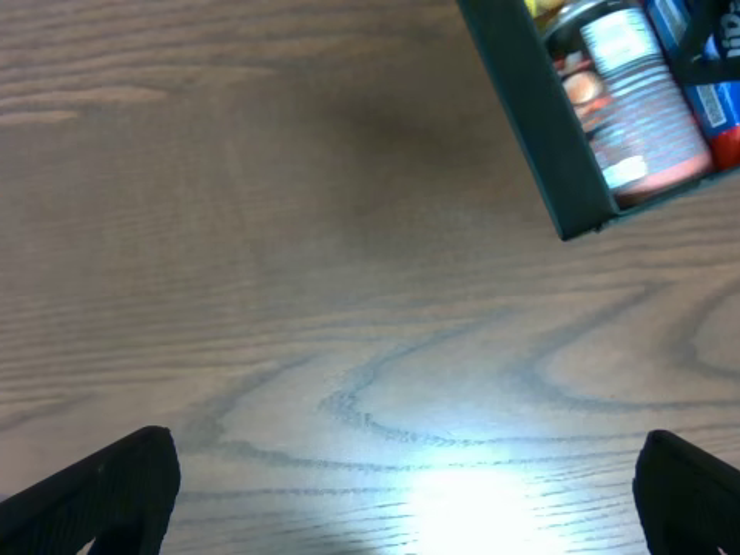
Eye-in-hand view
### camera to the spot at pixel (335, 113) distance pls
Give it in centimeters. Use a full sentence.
The distance between the lens and the spot at pixel (335, 113) is 31.7 cm.

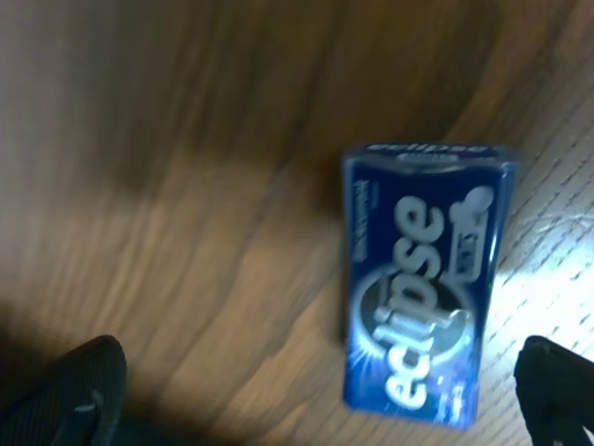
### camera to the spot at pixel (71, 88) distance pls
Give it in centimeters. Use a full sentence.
The distance between the lens and the spot at pixel (71, 88) is 13.5 cm.

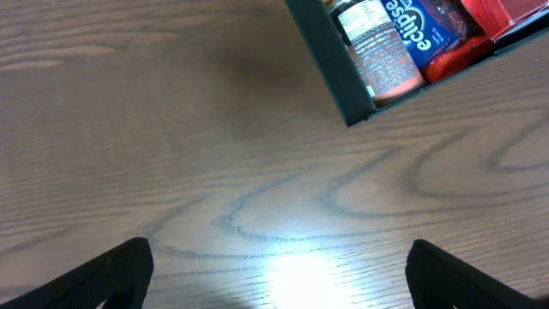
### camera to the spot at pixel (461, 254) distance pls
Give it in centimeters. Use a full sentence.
The distance between the lens and the spot at pixel (461, 254) is 30.5 cm.

